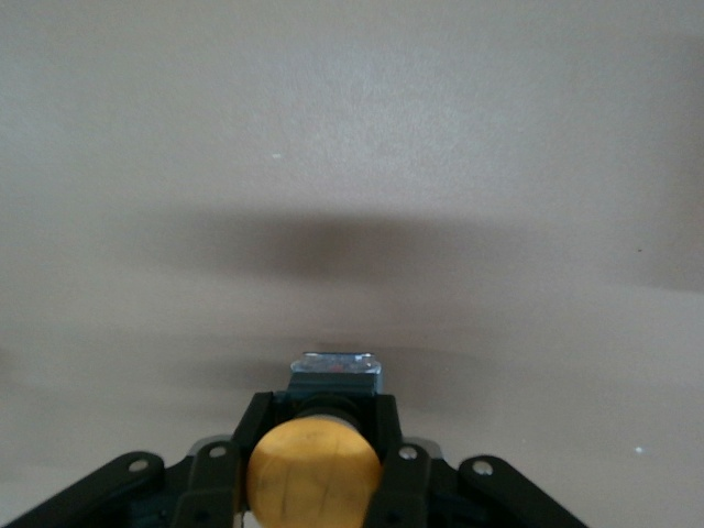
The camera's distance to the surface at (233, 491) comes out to 10 cm.
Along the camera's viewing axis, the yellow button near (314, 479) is 12 cm out.
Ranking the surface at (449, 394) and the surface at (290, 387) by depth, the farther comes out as the surface at (449, 394).
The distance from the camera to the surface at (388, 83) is 19 cm.
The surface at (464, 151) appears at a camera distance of 20 cm.
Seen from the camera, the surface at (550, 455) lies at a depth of 22 cm.
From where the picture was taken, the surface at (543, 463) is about 22 cm away.
